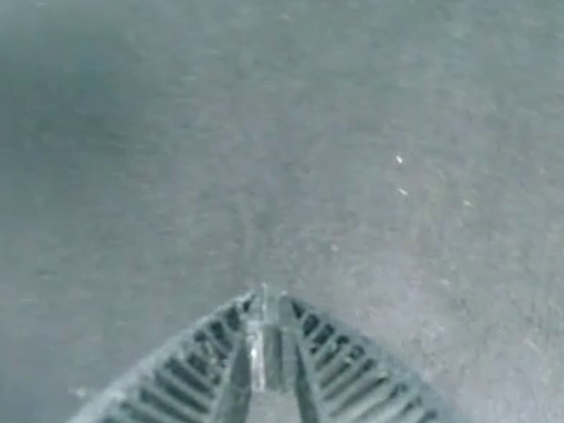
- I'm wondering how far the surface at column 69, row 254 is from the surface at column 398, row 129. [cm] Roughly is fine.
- That's roughly 11 cm.
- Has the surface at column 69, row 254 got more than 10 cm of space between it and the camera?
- Yes
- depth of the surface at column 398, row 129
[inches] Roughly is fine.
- Roughly 8 in.
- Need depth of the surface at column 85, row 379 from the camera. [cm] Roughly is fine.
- The surface at column 85, row 379 sits about 19 cm away.
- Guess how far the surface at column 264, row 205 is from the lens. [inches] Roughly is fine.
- 8 in.
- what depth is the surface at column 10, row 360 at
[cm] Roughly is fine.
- 19 cm.
